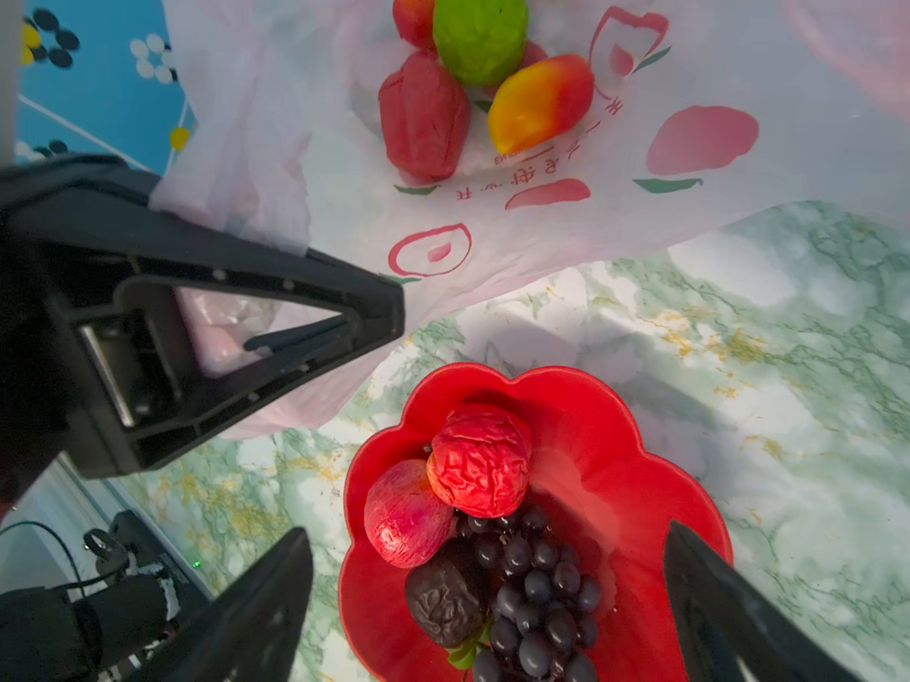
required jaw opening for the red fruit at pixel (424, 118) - 73 mm
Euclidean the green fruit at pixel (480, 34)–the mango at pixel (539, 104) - 65 mm
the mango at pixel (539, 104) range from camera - 272 mm
